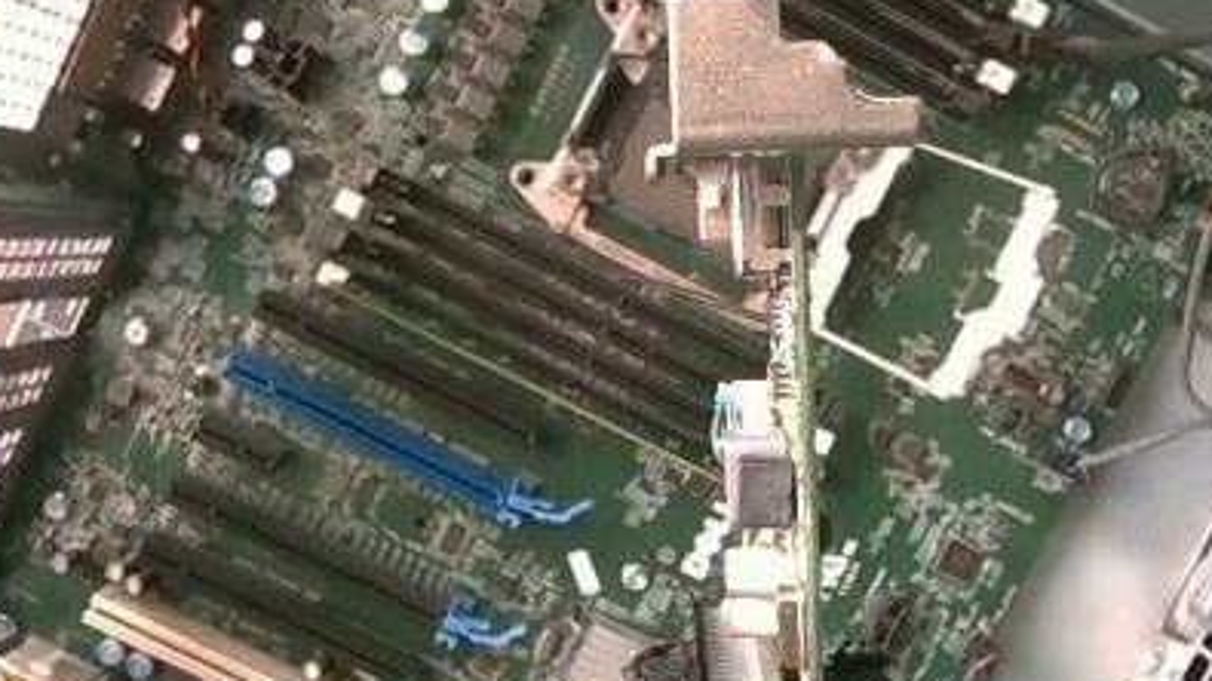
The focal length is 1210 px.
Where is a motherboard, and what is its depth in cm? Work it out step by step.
Position in the image: (375, 498)
Edges: (142, 146), (1066, 506)
Apparent size = sqrt((1066 - 142)**2 + (506 - 146)**2) = 992 px
True size ~ 29.4 cm
Depth = focal length * true size / apparent size = 1210 * 29.4 / 992 = 35.9 cm
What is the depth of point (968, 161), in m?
0.324
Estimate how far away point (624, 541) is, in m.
0.365
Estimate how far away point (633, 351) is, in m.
0.357
